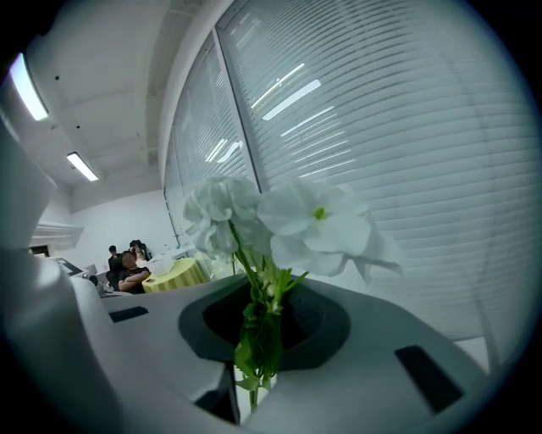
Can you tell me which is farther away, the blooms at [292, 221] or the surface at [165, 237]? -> The more distant is the surface at [165, 237].
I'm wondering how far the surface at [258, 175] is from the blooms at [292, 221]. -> About 1.1 feet apart.
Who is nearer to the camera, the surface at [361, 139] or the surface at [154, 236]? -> The surface at [361, 139], I think.
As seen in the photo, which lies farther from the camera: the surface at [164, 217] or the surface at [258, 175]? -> The surface at [164, 217] is farther.
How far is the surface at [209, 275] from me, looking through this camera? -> The surface at [209, 275] sits about 4.3 feet away.
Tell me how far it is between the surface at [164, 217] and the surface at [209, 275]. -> My estimate is 9.1 feet.
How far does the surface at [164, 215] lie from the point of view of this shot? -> Somewhere near 9.7 feet.
